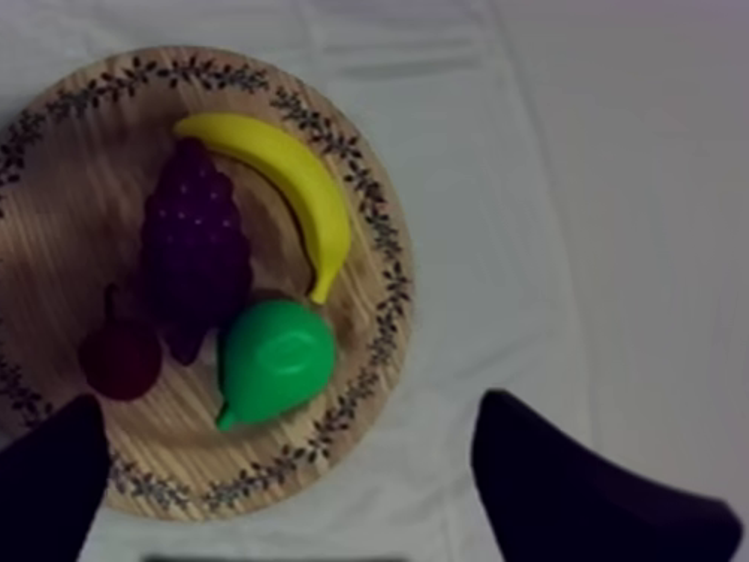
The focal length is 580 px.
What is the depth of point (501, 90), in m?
0.474
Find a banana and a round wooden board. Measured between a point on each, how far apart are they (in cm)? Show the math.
Banana: at (236, 135), depth ~ 34.1 cm
Round wooden board: at (48, 242), depth ~ 31.5 cm
Difference in the image plane ~ 12.7 cm
Depth difference = 34.1 - 31.5 = 2.6 cm
Total distance = sqrt(difference in the image plane**2 + depth difference**2) = sqrt(12.7**2 + 2.6**2) = 13.0 cm
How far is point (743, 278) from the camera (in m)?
0.382
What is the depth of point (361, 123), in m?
0.412
